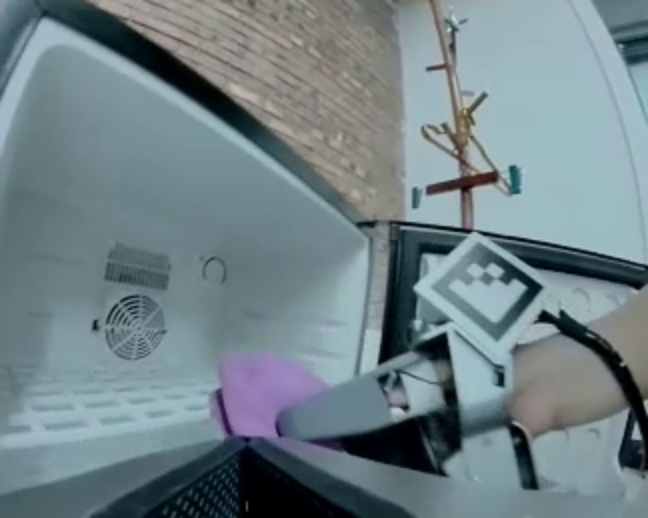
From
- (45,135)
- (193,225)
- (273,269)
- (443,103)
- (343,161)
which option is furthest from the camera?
(443,103)

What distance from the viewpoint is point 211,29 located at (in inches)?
34.98

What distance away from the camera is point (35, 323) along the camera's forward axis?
206 mm

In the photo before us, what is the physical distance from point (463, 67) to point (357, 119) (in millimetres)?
739

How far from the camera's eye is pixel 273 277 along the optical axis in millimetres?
433

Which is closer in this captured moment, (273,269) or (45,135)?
(45,135)

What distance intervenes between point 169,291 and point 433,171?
5.071 ft

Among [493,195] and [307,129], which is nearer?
[307,129]

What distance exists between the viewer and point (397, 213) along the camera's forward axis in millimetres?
1581

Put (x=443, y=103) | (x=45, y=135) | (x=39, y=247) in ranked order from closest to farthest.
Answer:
(x=45, y=135) < (x=39, y=247) < (x=443, y=103)

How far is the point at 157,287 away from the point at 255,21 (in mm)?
1197

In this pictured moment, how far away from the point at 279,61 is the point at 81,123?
1.176m

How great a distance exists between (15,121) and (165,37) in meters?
1.015

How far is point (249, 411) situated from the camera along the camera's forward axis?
0.191m

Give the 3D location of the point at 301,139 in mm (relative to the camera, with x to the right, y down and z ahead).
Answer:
(-75, -459, 1139)

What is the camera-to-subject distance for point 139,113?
5.69 inches

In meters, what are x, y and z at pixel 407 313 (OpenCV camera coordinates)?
(0.097, 0.061, 0.353)

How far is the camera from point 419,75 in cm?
174.5

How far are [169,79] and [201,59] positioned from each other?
966 mm

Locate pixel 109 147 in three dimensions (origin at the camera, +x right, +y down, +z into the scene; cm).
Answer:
(-14.8, -8.6, 17.7)

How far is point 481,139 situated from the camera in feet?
4.688

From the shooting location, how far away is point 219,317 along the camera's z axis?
427mm

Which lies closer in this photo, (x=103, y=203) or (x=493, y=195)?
(x=103, y=203)
